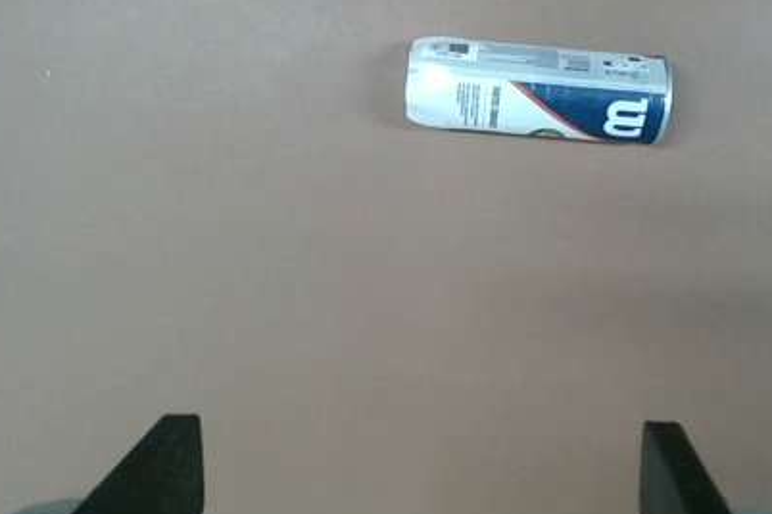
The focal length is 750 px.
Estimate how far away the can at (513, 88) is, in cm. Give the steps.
Actual size ≈ 20.9 cm
Edge pixels: (408, 79), (670, 102)
Size in pixels = √((670 − 408)² + (102 − 79)²) = 263 px
Distance from the camera = focal length × actual size / size in pixels = 750 × 20.9 / 263 = 59.6 cm
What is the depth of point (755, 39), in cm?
65.6
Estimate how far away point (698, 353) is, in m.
0.693
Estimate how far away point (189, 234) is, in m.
0.681
